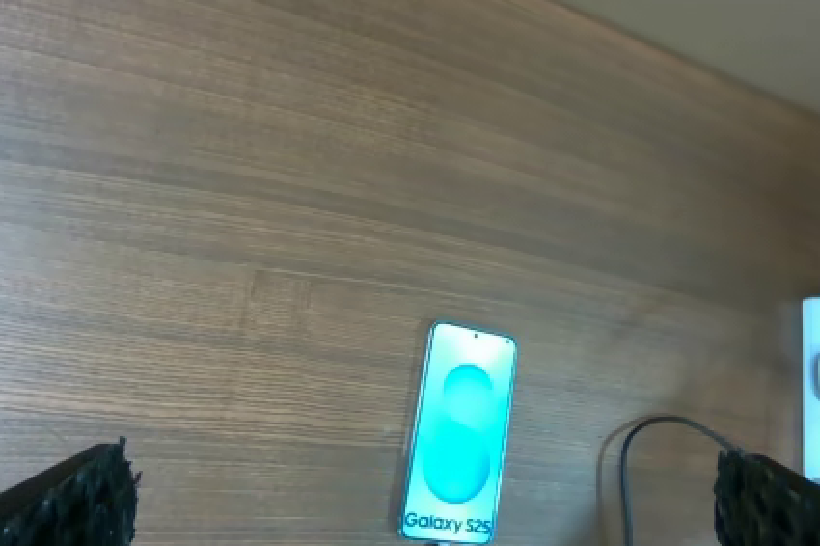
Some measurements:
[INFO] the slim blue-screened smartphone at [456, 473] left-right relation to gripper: right
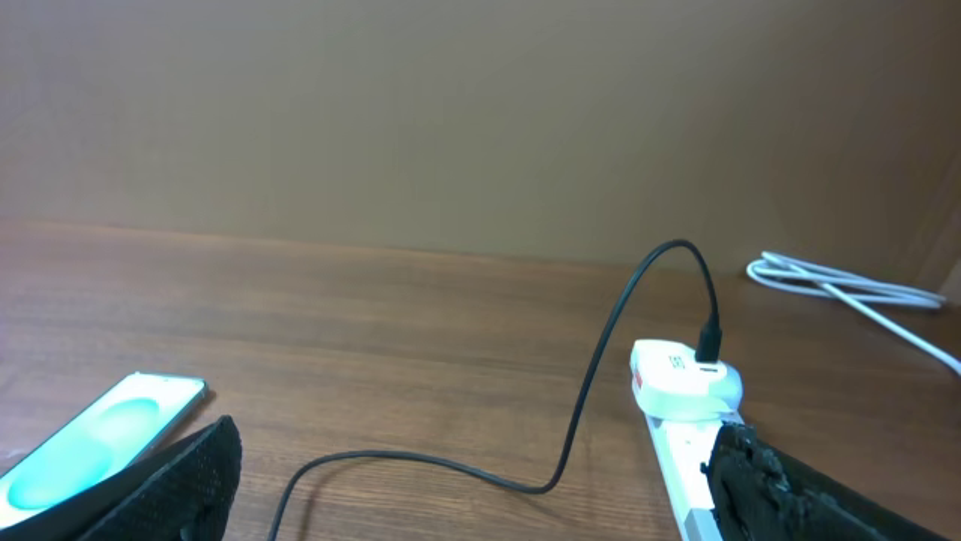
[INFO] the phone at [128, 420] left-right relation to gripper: left
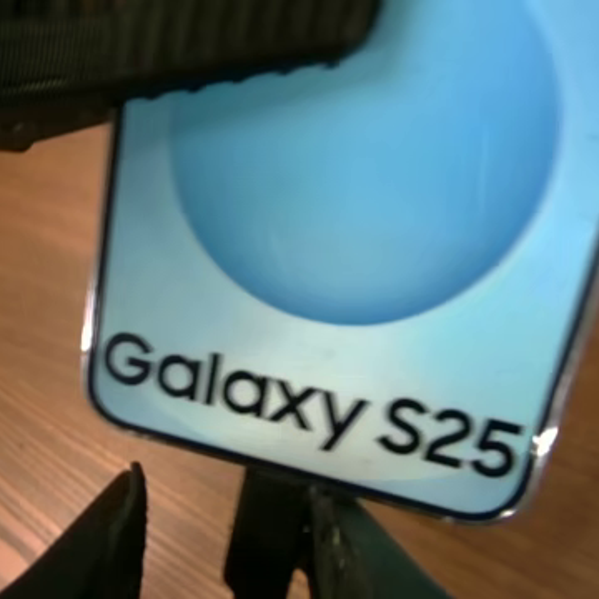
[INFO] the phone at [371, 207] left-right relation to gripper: right
